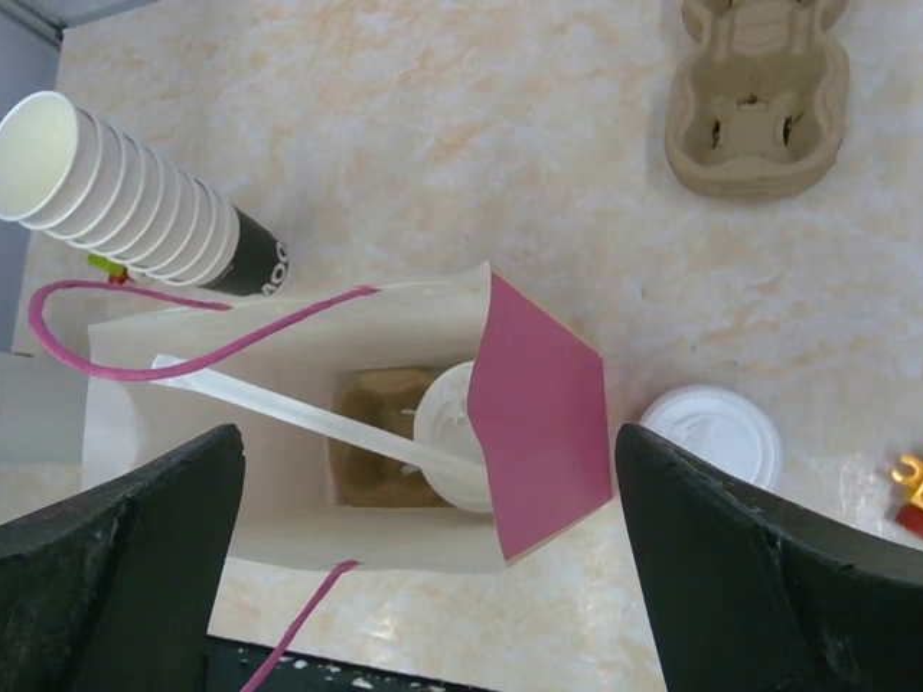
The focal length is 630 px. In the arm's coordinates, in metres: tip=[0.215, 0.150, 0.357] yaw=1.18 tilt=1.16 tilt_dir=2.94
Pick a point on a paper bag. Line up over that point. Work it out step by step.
Paper bag: pixel (434, 323)
Going straight down, the gripper lands at: (620, 486)
Error right in the image ≈ -0.067 m
Error up in the image ≈ 0.079 m
Image right, in the arm's axes = (cos(yaw), sin(yaw)) = (cos(1.18), sin(1.18)) = (0.381, 0.925)
Image up, in the arm's axes = (-sin(yaw), cos(yaw)) = (-0.925, 0.381)
Move = error right * image right + error up * image up = -0.067 * (0.381, 0.925) + 0.079 * (-0.925, 0.381) = (-0.099, -0.032) m
New position = tip + move = (0.215, 0.150) + (-0.099, -0.032) = (0.116, 0.118) m
Length of the move = sqrt((-0.099)^2 + (-0.032)^2) = 0.104 m
Lined up before the move (within 0.02 m)? 0.104 >= 0.02, so no
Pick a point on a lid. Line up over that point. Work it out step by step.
Lid: pixel (703, 417)
Going straight down, the gripper lands at: (620, 486)
Error right in the image ≈ 0.060 m
Error up in the image ≈ 0.042 m
Image right, in the arm's axes = (cos(yaw), sin(yaw)) = (cos(1.18), sin(1.18)) = (0.381, 0.925)
Image up, in the arm's axes = (-sin(yaw), cos(yaw)) = (-0.925, 0.381)
Move = error right * image right + error up * image up = 0.060 * (0.381, 0.925) + 0.042 * (-0.925, 0.381) = (-0.016, 0.072) m
New position = tip + move = (0.215, 0.150) + (-0.016, 0.072) = (0.199, 0.222) m
Length of the move = sqrt((-0.016)^2 + 0.072^2) = 0.074 m
Lined up before the move (within 0.02 m)? 0.074 >= 0.02, so no
